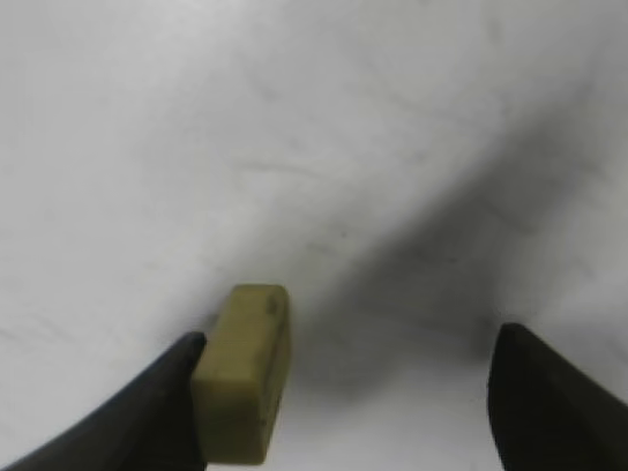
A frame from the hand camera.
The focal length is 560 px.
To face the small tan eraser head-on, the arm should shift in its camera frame up.
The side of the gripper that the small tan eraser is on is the left.
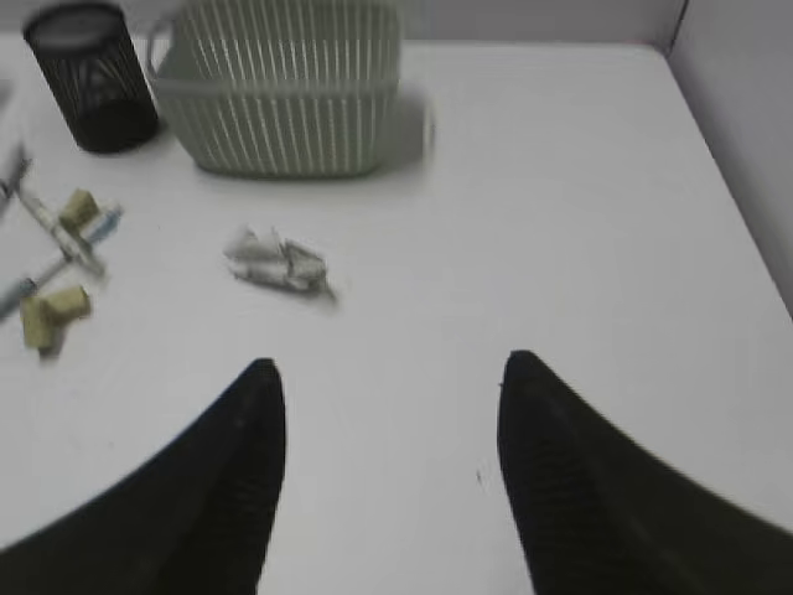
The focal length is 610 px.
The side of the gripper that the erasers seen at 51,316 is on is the left.
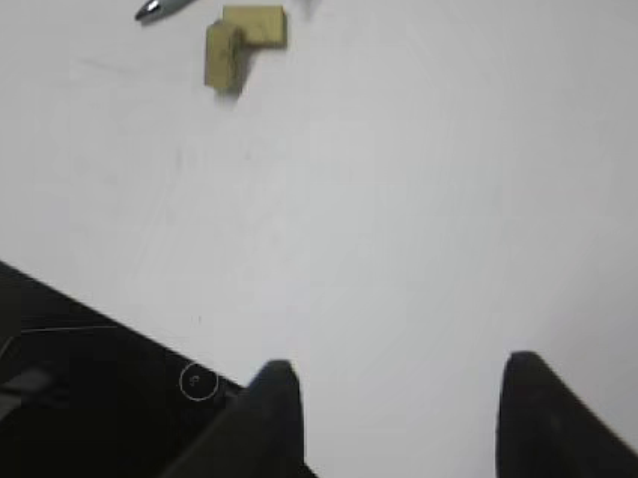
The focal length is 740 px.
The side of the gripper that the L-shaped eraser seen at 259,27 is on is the left.
